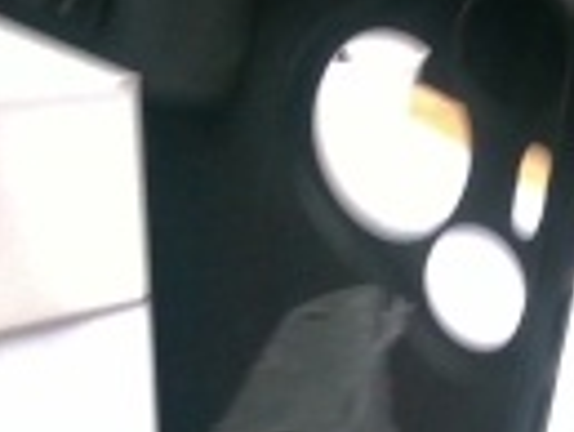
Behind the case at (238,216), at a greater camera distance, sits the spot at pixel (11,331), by 206 mm.
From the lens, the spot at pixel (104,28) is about 144 mm away.
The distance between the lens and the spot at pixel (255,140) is 150 mm.
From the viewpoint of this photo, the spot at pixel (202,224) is 161 mm away.
